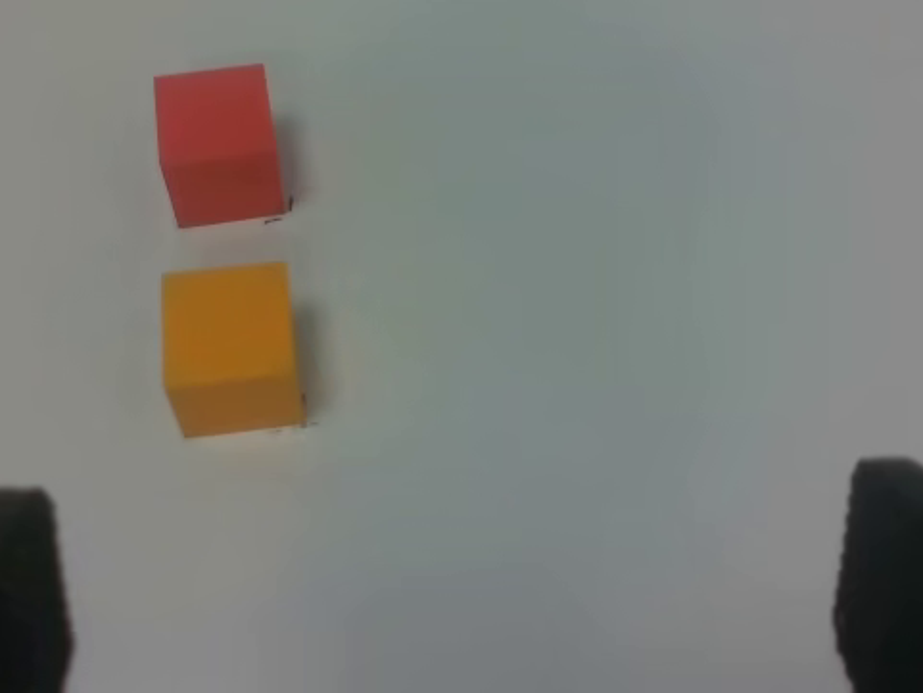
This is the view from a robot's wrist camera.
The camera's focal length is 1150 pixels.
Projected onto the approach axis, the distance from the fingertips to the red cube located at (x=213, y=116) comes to 0.290 m.
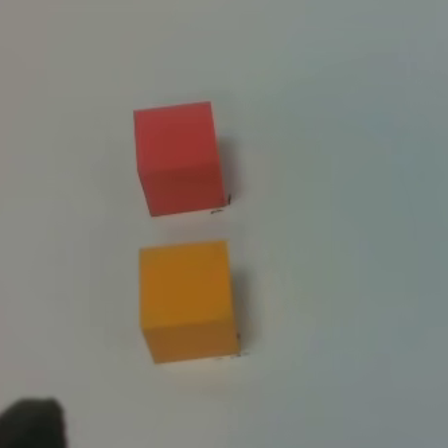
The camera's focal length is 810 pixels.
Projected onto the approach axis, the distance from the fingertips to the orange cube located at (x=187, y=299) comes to 0.216 m.
